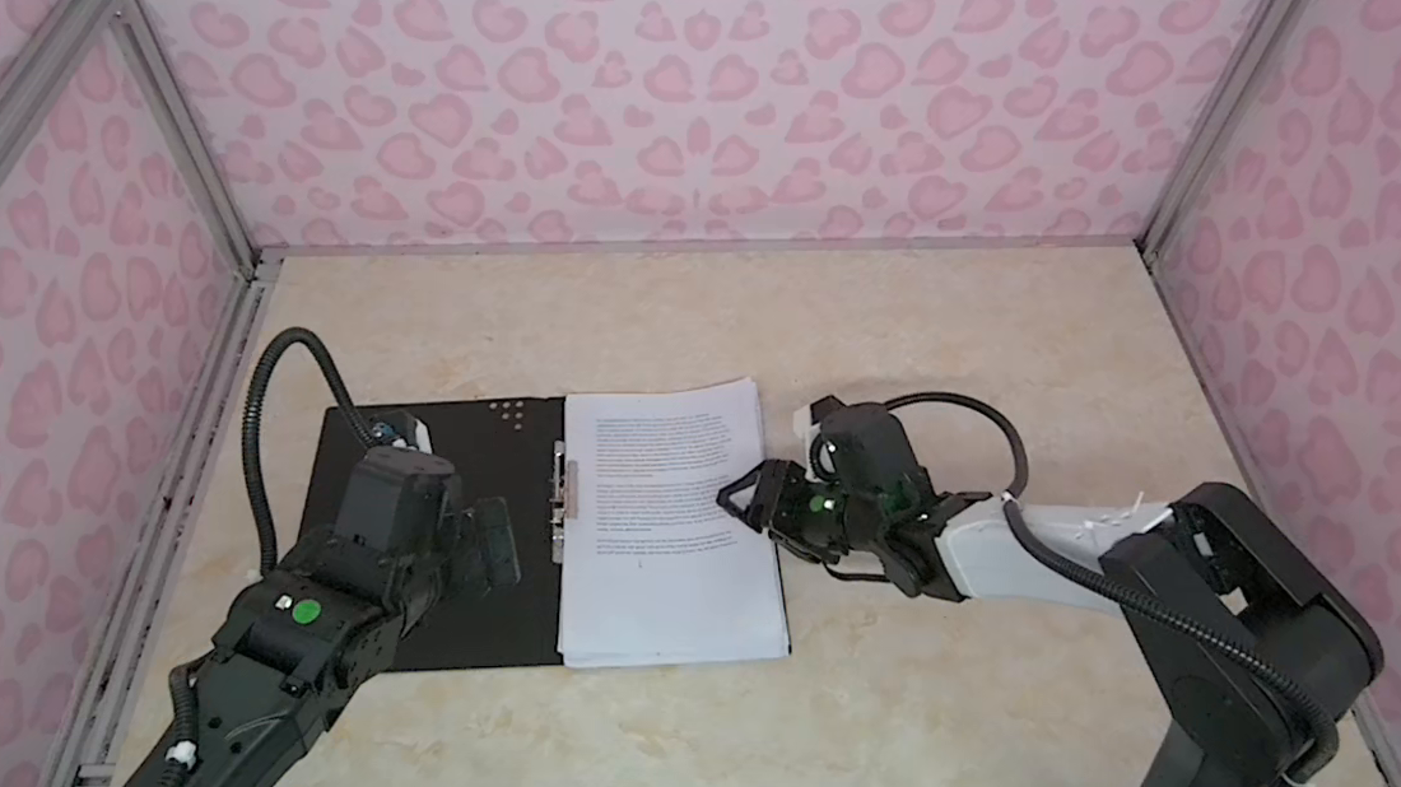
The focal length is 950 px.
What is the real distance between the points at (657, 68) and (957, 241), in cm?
47.3
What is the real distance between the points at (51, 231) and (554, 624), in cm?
60.6
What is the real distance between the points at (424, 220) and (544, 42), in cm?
31.3
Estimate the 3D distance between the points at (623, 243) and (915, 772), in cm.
70.9
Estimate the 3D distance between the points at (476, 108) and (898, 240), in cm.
56.9
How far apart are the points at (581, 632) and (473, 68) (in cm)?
62.0
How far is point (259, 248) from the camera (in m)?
1.26
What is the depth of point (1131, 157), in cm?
117.3
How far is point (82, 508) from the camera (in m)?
0.95
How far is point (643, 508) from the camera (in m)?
0.98
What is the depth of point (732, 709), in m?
0.87
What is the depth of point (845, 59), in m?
1.06
